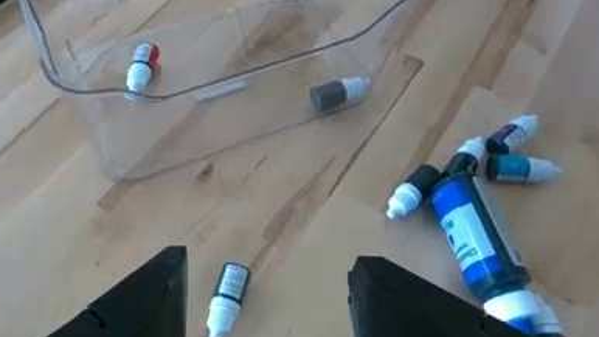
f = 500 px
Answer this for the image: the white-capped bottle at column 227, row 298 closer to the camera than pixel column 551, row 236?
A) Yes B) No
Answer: A)
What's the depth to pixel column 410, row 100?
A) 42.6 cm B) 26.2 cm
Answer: A)
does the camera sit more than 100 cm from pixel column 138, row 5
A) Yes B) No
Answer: B)
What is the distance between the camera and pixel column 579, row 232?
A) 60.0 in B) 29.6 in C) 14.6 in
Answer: C)
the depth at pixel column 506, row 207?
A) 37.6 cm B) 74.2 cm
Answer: A)
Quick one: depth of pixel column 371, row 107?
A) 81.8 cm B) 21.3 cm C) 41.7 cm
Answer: C)
